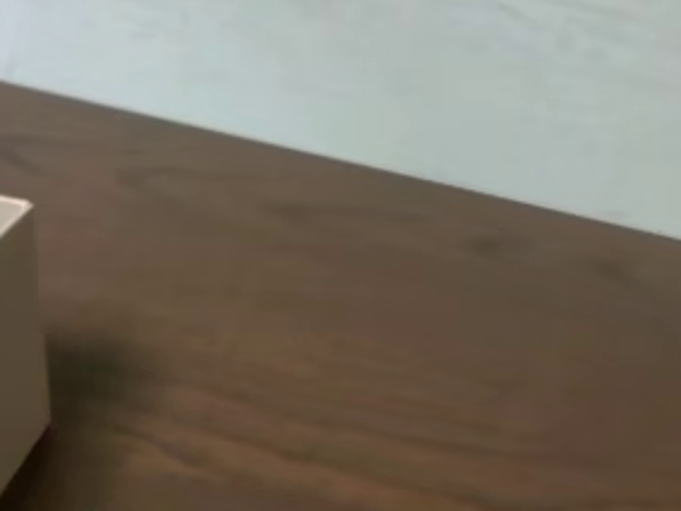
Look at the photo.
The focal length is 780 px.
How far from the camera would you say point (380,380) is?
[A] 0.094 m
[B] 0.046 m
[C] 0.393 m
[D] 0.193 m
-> C
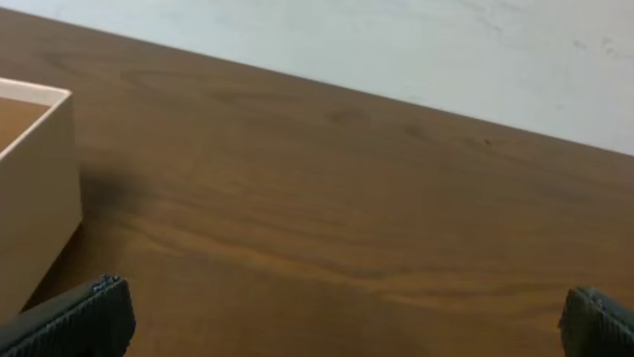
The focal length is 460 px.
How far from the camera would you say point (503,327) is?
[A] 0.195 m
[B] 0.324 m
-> B
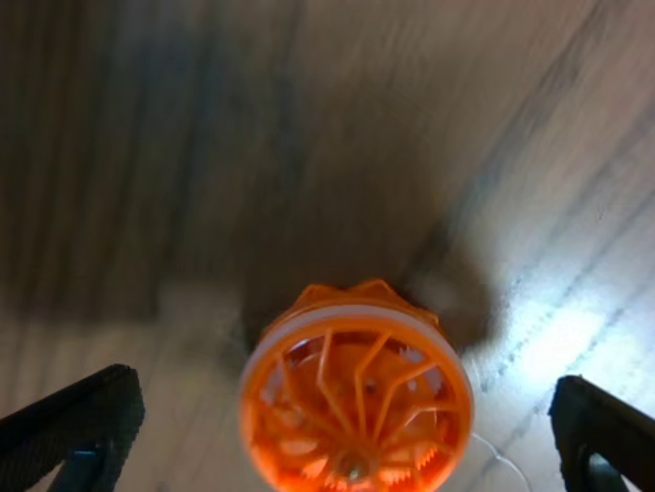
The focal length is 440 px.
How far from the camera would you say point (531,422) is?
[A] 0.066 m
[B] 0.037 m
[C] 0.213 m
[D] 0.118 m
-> D
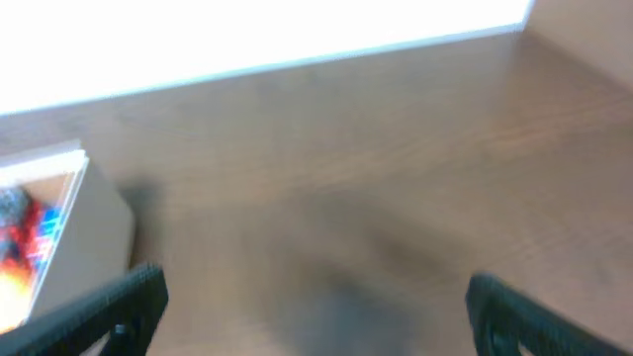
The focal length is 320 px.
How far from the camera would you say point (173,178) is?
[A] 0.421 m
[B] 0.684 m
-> A
